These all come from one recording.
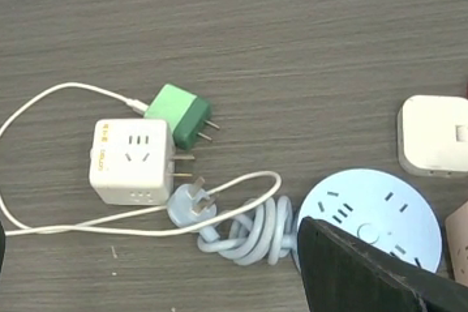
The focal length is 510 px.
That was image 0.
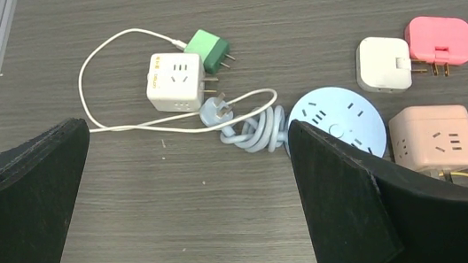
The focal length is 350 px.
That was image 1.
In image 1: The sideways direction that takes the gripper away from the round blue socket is left.
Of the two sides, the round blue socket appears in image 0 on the right.
